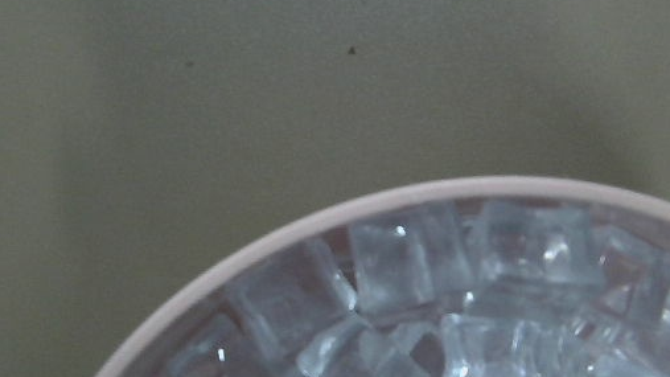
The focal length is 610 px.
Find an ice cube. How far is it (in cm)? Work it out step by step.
Location: (292, 295)
Edge pixels: (246, 325), (339, 271)
Size in pixels = √((339 - 246)² + (325 - 271)²) = 108 px
Actual size ≈ 2.6 cm
Depth = focal length · actual size / size in pixels = 610 · 2.6 / 108 = 14.7 cm
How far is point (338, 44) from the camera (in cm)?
20.8
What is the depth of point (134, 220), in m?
0.213
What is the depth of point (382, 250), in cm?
13.1
